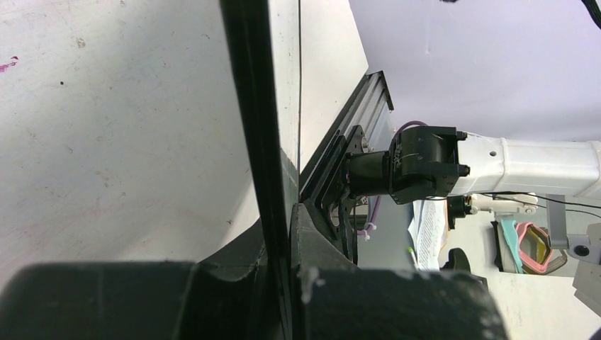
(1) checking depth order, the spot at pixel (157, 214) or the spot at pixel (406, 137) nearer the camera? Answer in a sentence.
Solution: The spot at pixel (157, 214) sits closer.
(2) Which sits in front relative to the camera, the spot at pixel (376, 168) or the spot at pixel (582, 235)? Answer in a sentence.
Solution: The spot at pixel (376, 168) is closer.
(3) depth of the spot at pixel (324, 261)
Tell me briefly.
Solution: Estimated at 80mm.
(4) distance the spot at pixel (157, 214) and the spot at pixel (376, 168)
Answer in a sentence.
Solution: The distance is about 284mm.
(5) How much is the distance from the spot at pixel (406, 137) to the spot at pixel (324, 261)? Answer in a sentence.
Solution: The distance is about 327mm.
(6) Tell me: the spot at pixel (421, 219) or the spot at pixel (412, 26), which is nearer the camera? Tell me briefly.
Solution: Closer: the spot at pixel (412, 26)
